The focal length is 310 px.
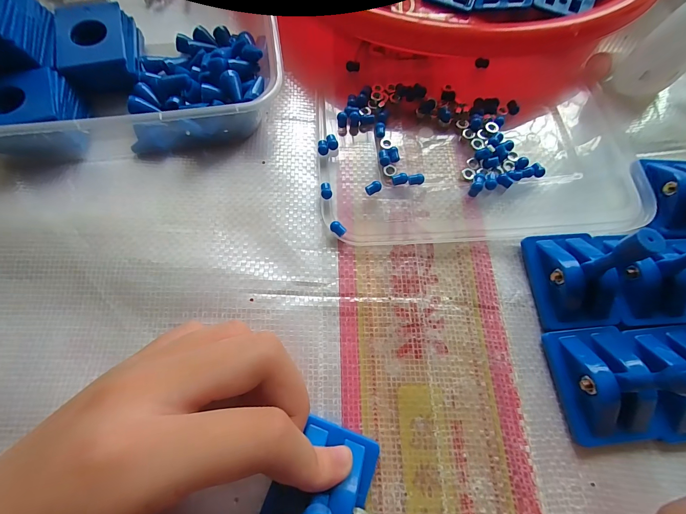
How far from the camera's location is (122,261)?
0.469ft

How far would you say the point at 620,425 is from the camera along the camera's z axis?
0.122 metres

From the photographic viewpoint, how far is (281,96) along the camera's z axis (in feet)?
0.603

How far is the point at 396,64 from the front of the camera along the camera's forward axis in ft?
0.649

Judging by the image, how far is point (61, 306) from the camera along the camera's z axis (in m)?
0.137

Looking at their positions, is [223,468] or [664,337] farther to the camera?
[664,337]

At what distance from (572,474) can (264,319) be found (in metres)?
0.138

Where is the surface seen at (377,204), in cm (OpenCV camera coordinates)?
(1.8, -2.7, 16.0)

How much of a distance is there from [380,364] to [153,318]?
0.101 m

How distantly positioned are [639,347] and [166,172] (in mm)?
237

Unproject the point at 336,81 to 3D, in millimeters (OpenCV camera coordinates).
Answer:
(-4, -105, 188)

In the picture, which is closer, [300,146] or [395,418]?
[395,418]

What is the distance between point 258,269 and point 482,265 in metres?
0.106

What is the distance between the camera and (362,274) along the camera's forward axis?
5.82 inches

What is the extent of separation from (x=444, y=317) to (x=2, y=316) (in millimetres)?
192

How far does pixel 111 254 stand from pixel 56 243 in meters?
0.025

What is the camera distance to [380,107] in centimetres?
17.3

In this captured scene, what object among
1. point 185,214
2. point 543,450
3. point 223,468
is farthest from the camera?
point 185,214

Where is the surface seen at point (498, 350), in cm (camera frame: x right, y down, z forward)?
(6.8, 4.1, 13.8)

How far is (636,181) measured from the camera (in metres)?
0.167

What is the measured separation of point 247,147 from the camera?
0.171 metres

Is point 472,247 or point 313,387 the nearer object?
point 313,387

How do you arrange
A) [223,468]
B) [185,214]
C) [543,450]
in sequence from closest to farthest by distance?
[223,468] → [543,450] → [185,214]
